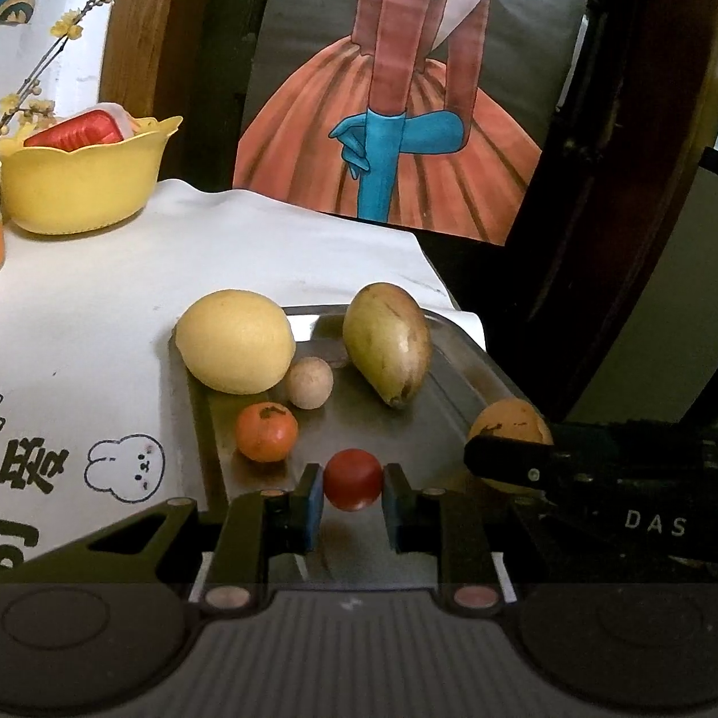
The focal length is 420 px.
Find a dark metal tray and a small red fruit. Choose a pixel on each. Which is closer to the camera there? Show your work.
Dark metal tray: pixel (422, 435), depth: about 23.0 cm
Small red fruit: pixel (353, 474), depth: about 14.6 cm
Depths: 14.6 < 23.0
Answer: small red fruit
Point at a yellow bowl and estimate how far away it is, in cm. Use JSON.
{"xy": [51, 190], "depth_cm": 26.9}
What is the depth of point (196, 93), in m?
0.570
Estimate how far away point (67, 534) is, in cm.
13.7
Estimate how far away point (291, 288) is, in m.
0.338
